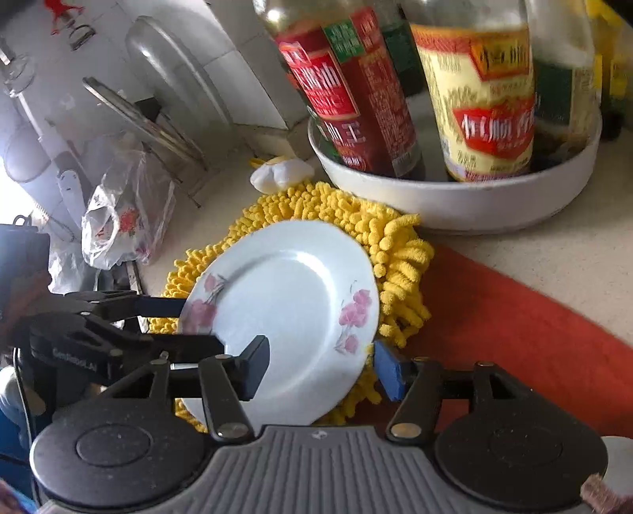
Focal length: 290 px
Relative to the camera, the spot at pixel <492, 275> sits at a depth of 0.173 m.
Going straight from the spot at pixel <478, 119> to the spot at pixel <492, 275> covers 0.103 m.
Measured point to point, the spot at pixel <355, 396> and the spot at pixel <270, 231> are 0.151 m apart.
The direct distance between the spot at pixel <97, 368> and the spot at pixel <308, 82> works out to 0.199 m.
